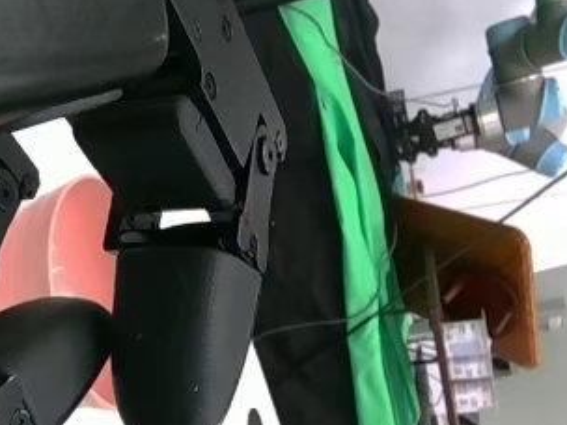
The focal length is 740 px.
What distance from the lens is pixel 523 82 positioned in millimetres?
1540

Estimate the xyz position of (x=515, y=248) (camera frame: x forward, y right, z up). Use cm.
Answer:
(124.8, 36.9, -6.1)

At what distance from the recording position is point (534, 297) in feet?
4.066

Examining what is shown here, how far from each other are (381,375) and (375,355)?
3.6 centimetres

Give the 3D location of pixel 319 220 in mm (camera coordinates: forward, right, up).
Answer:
(1000, 46, -12)

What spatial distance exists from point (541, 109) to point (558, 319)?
51.5cm

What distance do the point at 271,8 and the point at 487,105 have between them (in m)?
0.824

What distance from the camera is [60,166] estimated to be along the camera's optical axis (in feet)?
1.535

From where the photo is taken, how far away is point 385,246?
122.0 centimetres

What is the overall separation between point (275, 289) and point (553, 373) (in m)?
0.885

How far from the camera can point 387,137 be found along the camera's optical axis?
1473 mm

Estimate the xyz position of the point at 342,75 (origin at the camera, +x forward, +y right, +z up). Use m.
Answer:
(1.077, 0.079, 0.192)

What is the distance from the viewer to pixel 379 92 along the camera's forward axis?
1467 millimetres

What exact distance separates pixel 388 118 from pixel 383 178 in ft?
0.703

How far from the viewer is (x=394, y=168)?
1529 millimetres

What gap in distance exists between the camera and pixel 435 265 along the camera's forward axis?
1.297 metres

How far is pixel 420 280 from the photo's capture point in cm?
128.1

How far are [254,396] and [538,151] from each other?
3.595 feet
